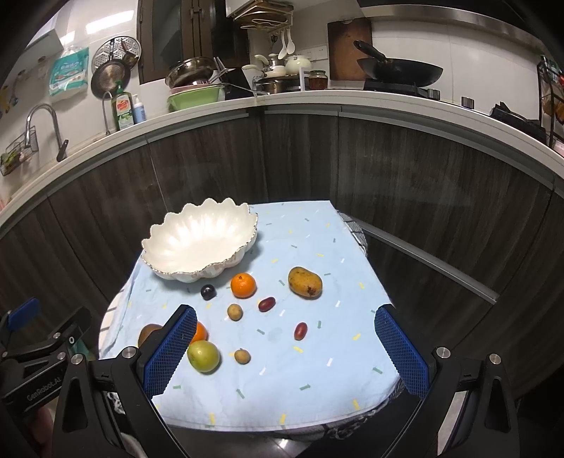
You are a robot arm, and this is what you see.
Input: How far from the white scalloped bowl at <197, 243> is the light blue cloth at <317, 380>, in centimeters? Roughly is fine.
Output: 43 centimeters
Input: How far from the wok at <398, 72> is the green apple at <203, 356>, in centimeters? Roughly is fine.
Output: 85 centimeters
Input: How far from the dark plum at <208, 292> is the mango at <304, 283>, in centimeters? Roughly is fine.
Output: 18 centimeters
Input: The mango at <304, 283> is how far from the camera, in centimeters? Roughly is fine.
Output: 36 centimeters
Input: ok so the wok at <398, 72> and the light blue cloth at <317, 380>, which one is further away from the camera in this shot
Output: the wok
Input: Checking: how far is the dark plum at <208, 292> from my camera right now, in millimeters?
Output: 382 millimeters
